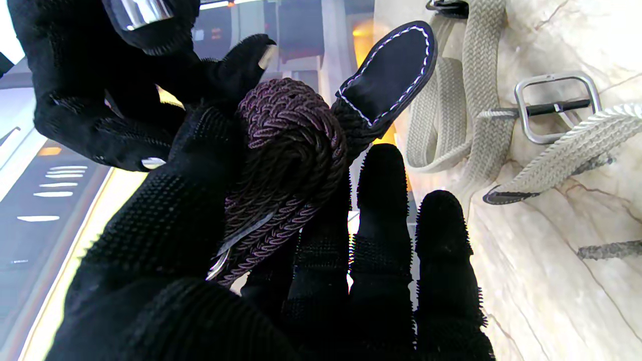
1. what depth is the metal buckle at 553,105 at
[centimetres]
Around 16.8 centimetres.
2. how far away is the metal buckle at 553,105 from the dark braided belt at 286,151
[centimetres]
Around 18.0 centimetres.
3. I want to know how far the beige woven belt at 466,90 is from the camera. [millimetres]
Around 248 millimetres.
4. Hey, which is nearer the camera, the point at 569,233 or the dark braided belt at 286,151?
The dark braided belt at 286,151.
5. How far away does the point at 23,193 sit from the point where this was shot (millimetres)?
Around 552 millimetres.
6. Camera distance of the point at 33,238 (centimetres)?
Around 49.7 centimetres.
